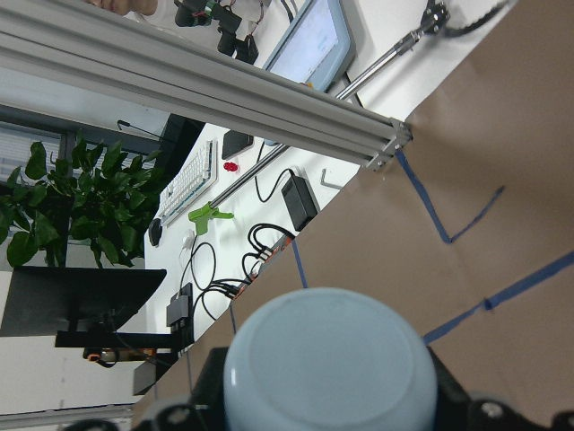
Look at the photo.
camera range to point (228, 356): 4.9 in
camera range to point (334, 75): 28.9 in
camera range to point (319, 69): 30.2 in
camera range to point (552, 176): 14.5 in
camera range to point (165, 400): 41.4 in
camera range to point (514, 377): 14.5 in
